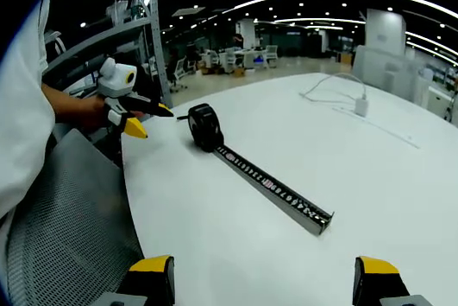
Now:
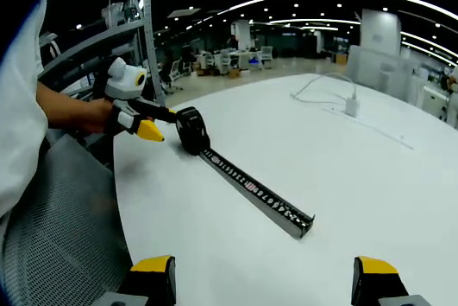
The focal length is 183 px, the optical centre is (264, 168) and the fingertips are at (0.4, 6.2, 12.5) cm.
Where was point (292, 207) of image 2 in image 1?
[311, 205]
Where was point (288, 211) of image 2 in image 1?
[307, 208]
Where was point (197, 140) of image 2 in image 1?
[211, 137]
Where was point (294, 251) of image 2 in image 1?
[307, 249]
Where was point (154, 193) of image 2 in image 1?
[165, 190]
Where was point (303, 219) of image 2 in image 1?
[323, 216]
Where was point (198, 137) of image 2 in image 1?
[212, 134]
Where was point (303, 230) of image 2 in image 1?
[322, 227]
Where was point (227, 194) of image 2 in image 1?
[242, 191]
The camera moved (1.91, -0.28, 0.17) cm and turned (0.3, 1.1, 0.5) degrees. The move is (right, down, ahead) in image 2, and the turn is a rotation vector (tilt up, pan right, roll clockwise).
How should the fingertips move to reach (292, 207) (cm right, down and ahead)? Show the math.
In image 1: (311, 205)
Lens distortion: small
With the camera's turn undone = (311, 205) rotated by (-0.3, -1.1, -0.5) degrees = (308, 205)
Parallax in x = 308 - 292 = 16 px
Pixels from centre = 308 - 264 = 44 px
Depth = (focal length * move right - pixels from centre * move ahead) / parallax = (183 * 1.91 - 44 * 0.17) / 16 = (349.53 - 7.48) / 16 = 342.05 / 16 = 21.4 cm
Right of the camera ~ 3.4 cm
Down from the camera ~ 4.7 cm
Offset = (right, down, depth) - fingertips = (3.4, 4.7, 21.4) - (0.4, 6.2, 12.5) = (3.0, -1.5, 8.9) cm
If I closed now, would that point be between the fingertips? no
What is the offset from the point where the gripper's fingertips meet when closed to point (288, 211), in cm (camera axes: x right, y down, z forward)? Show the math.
In image 1: (307, 208)
Lens distortion: small
With the camera's turn undone = (307, 208) rotated by (-0.3, -1.1, -0.5) degrees = (304, 208)
Parallax in x = 304 - 288 = 16 px
Pixels from centre = 304 - 264 = 40 px
Depth = (focal length * move right - pixels from centre * move ahead) / parallax = (183 * 1.91 - 40 * 0.17) / 16 = (349.53 - 6.8) / 16 = 342.73 / 16 = 21.4 cm
Right of the camera ~ 2.9 cm
Down from the camera ~ 5.2 cm
Offset = (right, down, depth) - fingertips = (2.9, 5.2, 21.4) - (0.4, 6.2, 12.5) = (2.5, -1.0, 8.9) cm
If I closed now, would that point be between the fingertips? no
